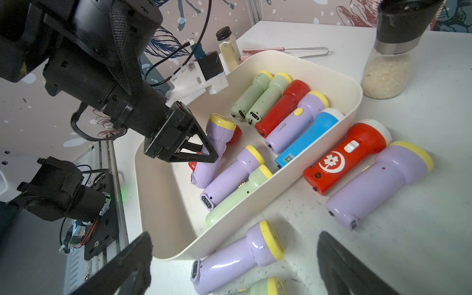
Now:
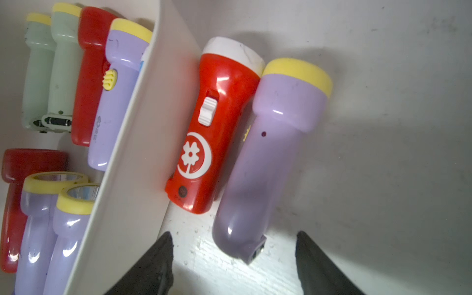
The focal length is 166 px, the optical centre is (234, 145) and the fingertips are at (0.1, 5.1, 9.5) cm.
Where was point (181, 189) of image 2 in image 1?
[317, 174]
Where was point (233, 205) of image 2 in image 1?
[351, 193]
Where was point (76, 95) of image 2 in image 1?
[271, 109]
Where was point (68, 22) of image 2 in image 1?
[282, 81]
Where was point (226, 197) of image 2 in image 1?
[347, 188]
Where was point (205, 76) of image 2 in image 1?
[358, 131]
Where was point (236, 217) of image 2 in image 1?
[350, 199]
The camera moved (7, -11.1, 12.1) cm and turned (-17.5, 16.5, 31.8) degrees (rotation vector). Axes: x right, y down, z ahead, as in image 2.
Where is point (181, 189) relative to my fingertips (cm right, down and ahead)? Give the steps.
Match in image 1: (317, 174)
Lens distortion: small
Corrected for the turn = (317, 174) rotated by (17.5, -16.5, -31.8) degrees = (256, 92)
Disparity in y = 92 − 189 = -97 px
Pixels from centre = 92 − 145 = -53 px
Depth = (focal length × move down − pixels from centre × move ahead) / disparity = (166 × (-11.1) − (-53) × 12.1) / (-97) = (-1842.6 − (-641.3)) / (-97) = -1201.3 / (-97) = 12.4 cm
Right of the camera ≈ -3.9 cm
Down from the camera ≈ 3.0 cm
From the fingertips = (right, down, depth) − fingertips = (-3.9, 3.0, 12.4) − (0.1, 5.1, 9.5) = (-4.0, -2.1, 2.9) cm
Between the fingers? no
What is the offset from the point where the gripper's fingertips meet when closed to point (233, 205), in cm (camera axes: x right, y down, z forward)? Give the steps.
Match in image 1: (351, 193)
Lens distortion: small
Corrected for the turn = (351, 193) rotated by (17.5, -16.5, -31.8) degrees = (286, 93)
Disparity in y = 93 − 205 = -112 px
Pixels from centre = 93 − 145 = -52 px
Depth = (focal length × move down − pixels from centre × move ahead) / disparity = (166 × (-11.1) − (-52) × 12.1) / (-112) = (-1842.6 − (-629.2)) / (-112) = -1213.4 / (-112) = 10.8 cm
Right of the camera ≈ -0.1 cm
Down from the camera ≈ 3.6 cm
From the fingertips = (right, down, depth) − fingertips = (-0.1, 3.6, 10.8) − (0.1, 5.1, 9.5) = (-0.2, -1.5, 1.3) cm
Between the fingers? no
